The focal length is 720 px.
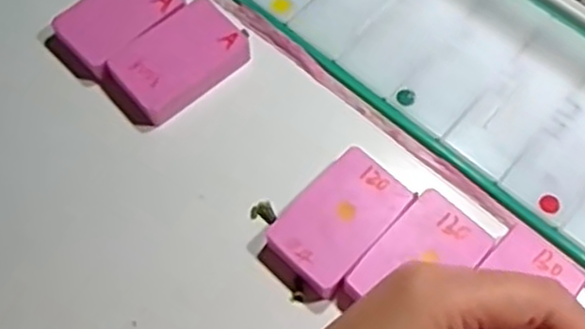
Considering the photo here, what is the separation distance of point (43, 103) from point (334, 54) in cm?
28.7

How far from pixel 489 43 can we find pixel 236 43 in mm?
147

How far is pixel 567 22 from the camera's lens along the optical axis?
424 millimetres

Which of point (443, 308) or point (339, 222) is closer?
point (443, 308)

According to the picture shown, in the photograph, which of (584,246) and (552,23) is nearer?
(584,246)

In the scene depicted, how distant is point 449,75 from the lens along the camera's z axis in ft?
1.34

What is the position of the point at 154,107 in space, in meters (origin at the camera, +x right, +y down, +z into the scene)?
(-0.074, -0.031, 0.392)

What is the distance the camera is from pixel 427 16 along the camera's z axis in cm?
42.4

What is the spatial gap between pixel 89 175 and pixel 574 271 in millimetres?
432

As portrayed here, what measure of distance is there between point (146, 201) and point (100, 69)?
0.27m

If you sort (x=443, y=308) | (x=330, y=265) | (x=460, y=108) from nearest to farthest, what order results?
1. (x=443, y=308)
2. (x=330, y=265)
3. (x=460, y=108)

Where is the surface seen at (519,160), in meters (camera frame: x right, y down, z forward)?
(0.122, -0.002, 0.387)

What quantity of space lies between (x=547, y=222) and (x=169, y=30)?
0.23m

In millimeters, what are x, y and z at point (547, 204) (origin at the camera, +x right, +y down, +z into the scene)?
(133, 21, 375)

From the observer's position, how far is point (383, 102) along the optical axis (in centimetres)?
40.5

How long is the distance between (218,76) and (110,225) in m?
0.30

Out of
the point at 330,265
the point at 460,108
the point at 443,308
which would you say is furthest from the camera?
the point at 460,108

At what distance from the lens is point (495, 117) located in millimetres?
398

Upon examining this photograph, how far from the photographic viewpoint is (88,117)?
605 mm

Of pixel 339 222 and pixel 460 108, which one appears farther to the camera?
pixel 460 108

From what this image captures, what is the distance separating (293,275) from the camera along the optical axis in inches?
14.50

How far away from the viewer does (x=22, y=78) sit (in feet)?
1.88

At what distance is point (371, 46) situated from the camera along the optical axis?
1.367 feet
